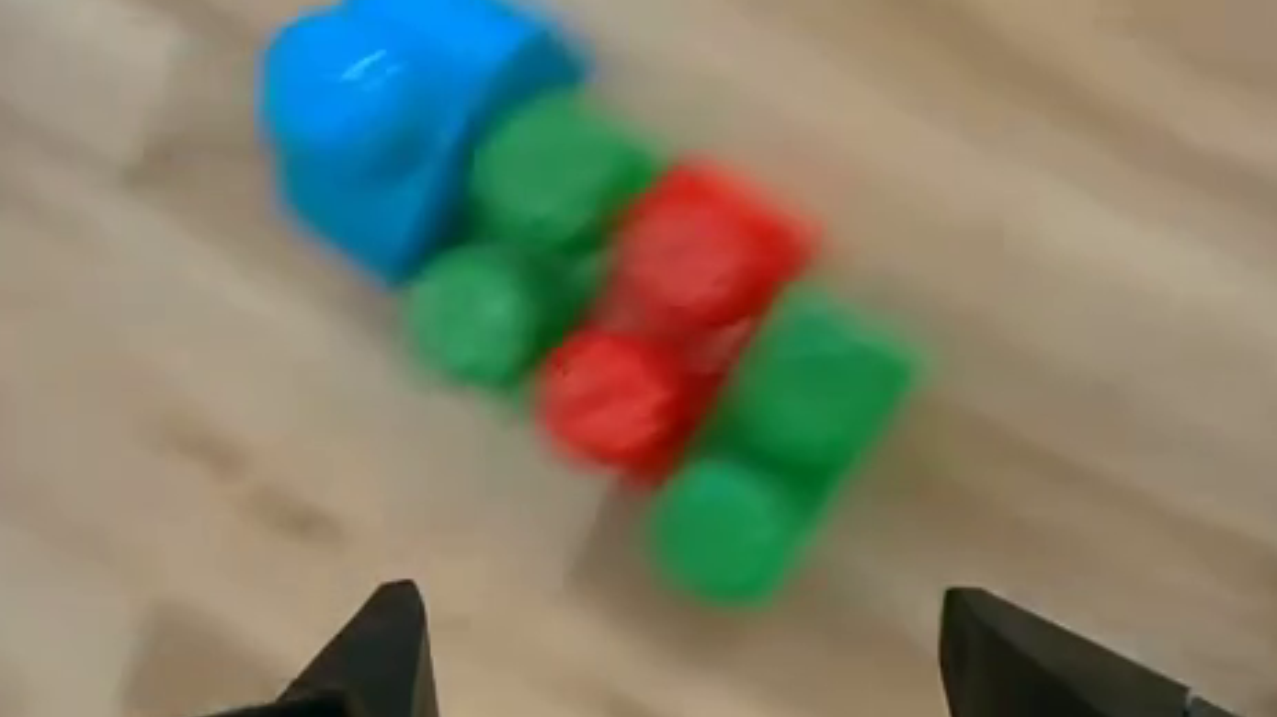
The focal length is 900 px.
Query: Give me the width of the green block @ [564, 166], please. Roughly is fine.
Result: roughly 3 cm
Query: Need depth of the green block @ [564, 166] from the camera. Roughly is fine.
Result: roughly 17 cm
